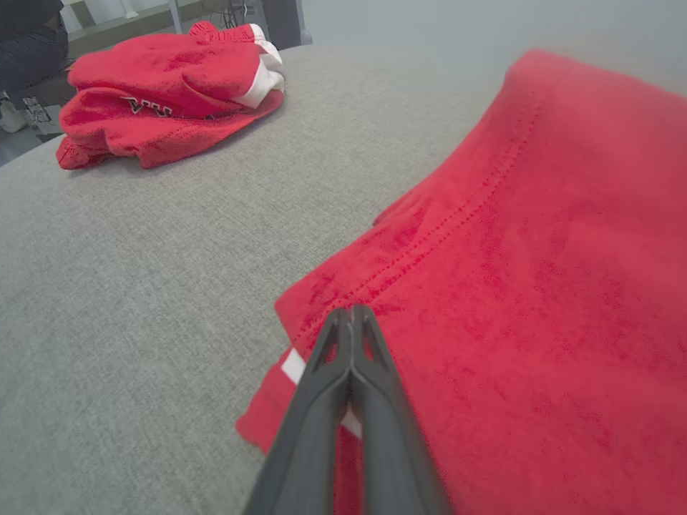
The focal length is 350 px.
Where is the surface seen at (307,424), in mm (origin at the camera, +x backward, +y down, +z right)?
(-64, 30, -6)

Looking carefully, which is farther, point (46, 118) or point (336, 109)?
point (46, 118)

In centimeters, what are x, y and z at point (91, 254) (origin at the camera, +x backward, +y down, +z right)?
(-18.4, -0.1, -13.0)

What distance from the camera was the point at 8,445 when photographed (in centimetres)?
12.8

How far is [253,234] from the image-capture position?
0.174 metres

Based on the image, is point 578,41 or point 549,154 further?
point 578,41

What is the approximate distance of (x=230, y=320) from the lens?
0.143 meters

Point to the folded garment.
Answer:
(567, 250)

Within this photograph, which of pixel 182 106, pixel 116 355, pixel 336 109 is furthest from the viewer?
pixel 336 109

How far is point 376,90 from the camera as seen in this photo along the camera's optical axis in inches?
11.44

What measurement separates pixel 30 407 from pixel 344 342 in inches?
5.42

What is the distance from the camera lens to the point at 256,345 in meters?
0.134

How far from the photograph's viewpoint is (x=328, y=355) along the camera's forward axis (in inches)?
3.28

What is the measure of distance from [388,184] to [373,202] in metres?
0.018

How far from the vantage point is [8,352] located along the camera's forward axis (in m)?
0.155

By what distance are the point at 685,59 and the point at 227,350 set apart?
62.9 centimetres

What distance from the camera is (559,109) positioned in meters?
0.111

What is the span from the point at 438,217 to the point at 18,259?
0.740 feet
